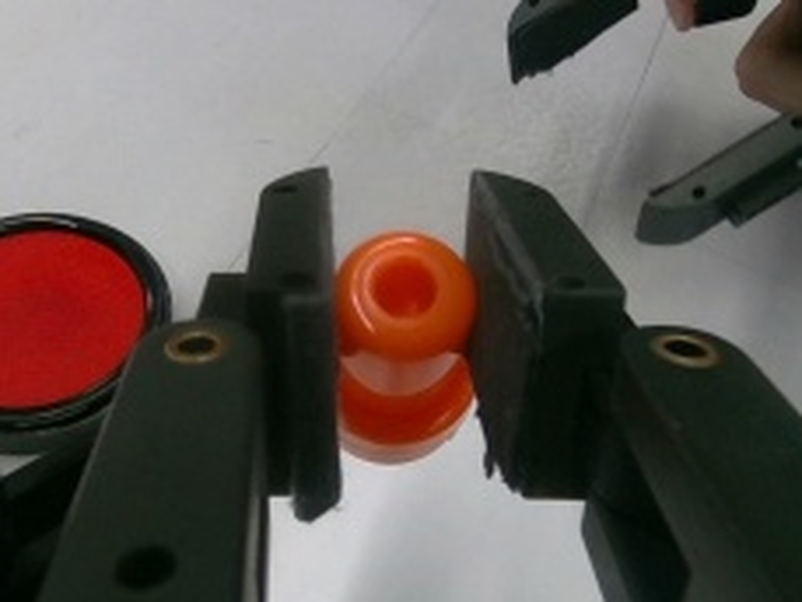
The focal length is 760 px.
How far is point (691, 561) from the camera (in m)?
0.062
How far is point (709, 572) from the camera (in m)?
0.059
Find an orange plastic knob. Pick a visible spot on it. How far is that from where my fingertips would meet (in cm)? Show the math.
Where the fingertips would meet: pixel (380, 275), depth ≈ 10.8 cm
Orange plastic knob: pixel (404, 285), depth ≈ 10.4 cm
Ahead = object depth − fingertip depth = 10.4 − 10.8 = -0.4 cm
Right of the fingertips ≈ 0.3 cm
Down from the fingertips ≈ 0.1 cm
Total distance = √(ahead² + right² + down²) = √((-0.4)² + 0.3² + 0.1²) = 0.5 cm
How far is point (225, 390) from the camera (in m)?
0.071
